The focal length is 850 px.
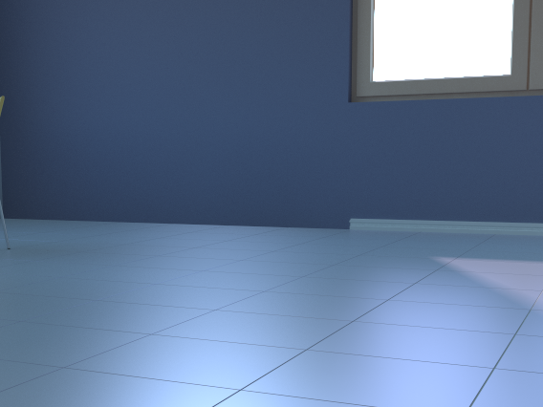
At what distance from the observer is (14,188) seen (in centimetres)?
576

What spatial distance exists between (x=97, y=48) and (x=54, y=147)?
0.72m

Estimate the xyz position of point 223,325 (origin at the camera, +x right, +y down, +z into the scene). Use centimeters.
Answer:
(-12, 30, 210)

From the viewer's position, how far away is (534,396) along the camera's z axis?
4.92ft

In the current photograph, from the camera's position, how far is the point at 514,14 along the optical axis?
179 inches

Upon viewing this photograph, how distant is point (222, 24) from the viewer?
512cm

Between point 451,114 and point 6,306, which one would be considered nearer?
point 6,306

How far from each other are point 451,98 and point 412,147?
12.7 inches

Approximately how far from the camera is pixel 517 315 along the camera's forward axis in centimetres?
226

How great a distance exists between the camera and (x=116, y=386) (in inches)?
59.9

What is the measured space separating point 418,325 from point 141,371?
2.57 ft

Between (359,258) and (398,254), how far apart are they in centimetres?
22

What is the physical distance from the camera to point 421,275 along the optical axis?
300 cm

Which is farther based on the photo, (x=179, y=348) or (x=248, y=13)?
(x=248, y=13)

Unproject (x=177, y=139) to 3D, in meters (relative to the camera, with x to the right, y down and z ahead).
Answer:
(-0.59, -0.39, 5.27)

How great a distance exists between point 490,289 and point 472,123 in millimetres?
2078

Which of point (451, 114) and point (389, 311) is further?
point (451, 114)

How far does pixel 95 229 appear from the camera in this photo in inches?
192

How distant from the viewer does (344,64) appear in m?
4.85

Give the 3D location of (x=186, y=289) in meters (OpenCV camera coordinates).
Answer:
(-0.27, 0.27, 2.68)

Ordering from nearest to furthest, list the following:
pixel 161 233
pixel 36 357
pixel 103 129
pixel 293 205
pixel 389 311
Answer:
pixel 36 357, pixel 389 311, pixel 161 233, pixel 293 205, pixel 103 129

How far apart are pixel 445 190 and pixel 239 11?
1.59 m

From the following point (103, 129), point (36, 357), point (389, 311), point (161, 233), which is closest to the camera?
point (36, 357)
